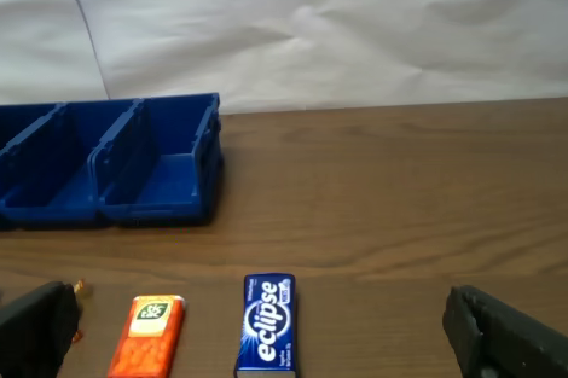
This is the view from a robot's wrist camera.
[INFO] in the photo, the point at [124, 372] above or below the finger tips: below
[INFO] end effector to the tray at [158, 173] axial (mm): 340
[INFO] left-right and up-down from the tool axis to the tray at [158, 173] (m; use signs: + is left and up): [0.13, -0.16]
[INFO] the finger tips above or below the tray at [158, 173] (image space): below
